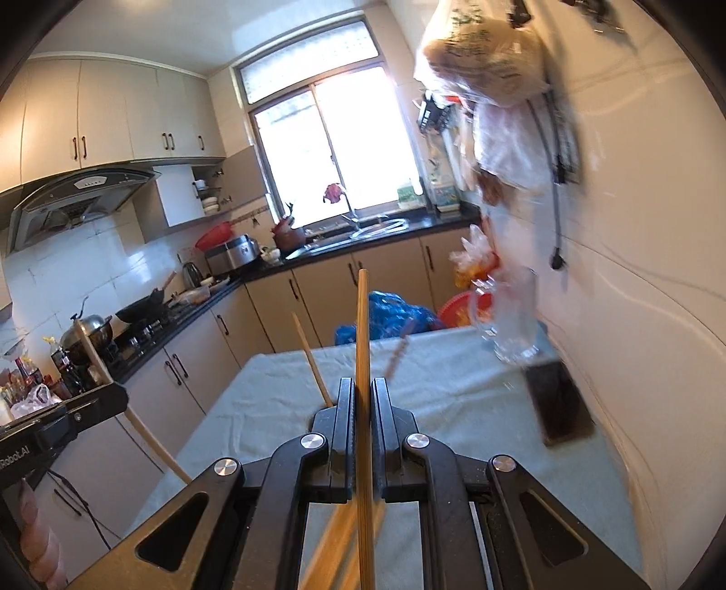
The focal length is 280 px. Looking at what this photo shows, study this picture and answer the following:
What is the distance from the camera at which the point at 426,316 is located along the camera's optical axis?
82.8cm

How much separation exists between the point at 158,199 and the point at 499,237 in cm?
183.8

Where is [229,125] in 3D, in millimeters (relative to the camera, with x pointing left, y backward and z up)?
(1022, -1671, 1496)

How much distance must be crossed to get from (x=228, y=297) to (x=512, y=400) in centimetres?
151.2

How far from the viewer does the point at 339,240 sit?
168.4 cm

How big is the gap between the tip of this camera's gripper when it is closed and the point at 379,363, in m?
0.422

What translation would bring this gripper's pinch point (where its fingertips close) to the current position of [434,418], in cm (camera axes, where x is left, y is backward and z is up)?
(-11.1, -24.9, -11.7)

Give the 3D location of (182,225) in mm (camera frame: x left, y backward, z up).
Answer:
(1163, -1514, 584)

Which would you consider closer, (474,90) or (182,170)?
(474,90)

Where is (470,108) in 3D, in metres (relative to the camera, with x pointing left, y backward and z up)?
(-0.287, -0.526, 0.523)

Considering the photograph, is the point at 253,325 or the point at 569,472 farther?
the point at 253,325

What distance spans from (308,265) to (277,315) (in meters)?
0.400

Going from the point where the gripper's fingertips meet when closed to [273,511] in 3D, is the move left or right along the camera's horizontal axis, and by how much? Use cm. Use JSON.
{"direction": "left", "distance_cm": 2.1}

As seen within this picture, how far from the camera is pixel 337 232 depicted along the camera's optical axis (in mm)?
1940

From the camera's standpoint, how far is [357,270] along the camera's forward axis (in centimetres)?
149.2

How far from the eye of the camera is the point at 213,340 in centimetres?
130.4

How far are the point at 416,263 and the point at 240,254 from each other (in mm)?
1066

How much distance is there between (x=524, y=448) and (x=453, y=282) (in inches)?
48.76

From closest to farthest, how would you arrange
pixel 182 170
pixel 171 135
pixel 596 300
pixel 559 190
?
pixel 596 300, pixel 559 190, pixel 171 135, pixel 182 170

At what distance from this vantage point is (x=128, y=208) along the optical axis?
49.29 inches

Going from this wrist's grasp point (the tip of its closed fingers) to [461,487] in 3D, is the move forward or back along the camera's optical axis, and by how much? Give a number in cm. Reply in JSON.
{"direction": "back", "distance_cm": 7.1}

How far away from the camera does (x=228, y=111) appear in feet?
5.298

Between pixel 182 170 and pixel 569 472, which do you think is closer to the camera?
pixel 569 472

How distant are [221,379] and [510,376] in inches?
52.91

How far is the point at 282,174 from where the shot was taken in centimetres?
192.8

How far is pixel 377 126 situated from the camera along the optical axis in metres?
1.667

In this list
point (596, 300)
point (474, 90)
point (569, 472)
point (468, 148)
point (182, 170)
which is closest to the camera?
point (569, 472)
